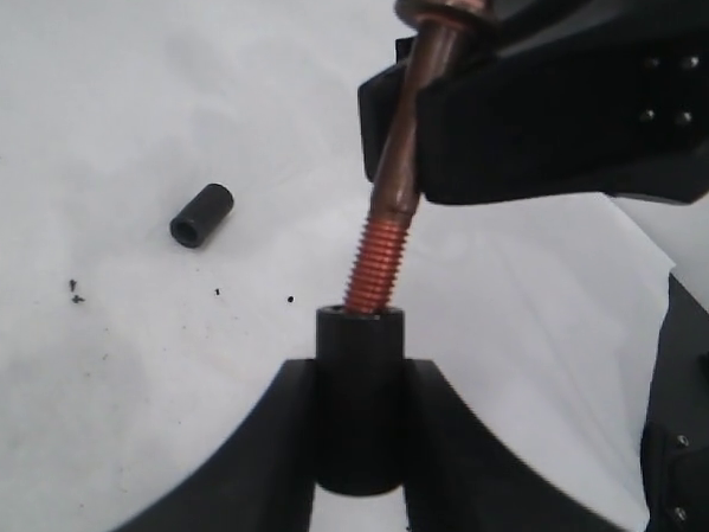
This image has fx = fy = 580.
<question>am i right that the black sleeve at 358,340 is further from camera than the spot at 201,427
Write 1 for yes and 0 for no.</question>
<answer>0</answer>
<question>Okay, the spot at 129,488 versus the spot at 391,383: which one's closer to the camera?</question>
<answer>the spot at 391,383</answer>
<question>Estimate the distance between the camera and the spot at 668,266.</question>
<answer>64.5 centimeters</answer>
